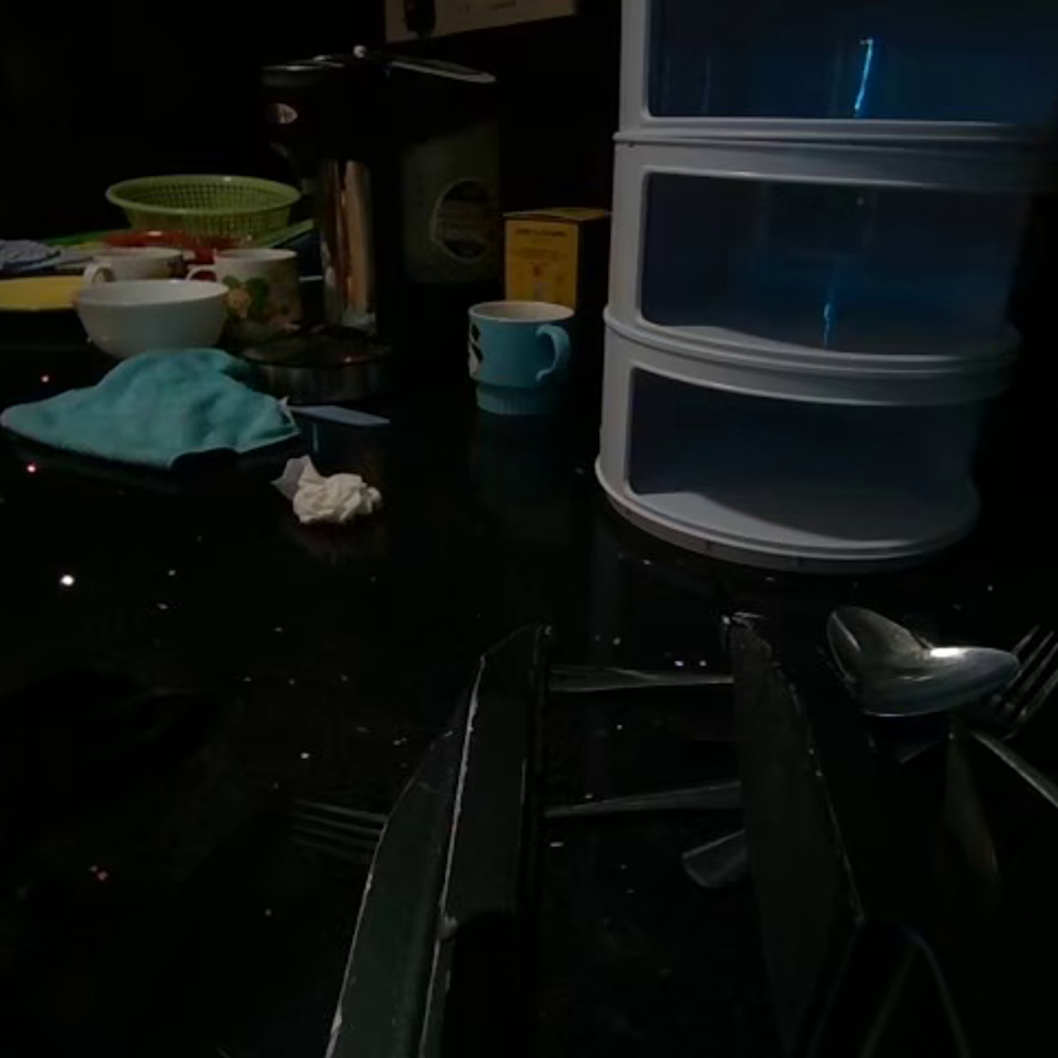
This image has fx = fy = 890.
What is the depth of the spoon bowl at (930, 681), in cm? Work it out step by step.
Real size ~ 6.0 cm
Opposite edges: (832, 651), (986, 698)
Apparent size = sqrt((986 - 832)**2 + (698 - 651)**2) = 161 px
Distance from the camera = focal length * real size / apparent size = 890 * 6.0 / 161 = 33.2 cm
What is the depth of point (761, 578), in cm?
45.6
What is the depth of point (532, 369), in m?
0.671
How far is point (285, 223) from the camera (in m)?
1.349
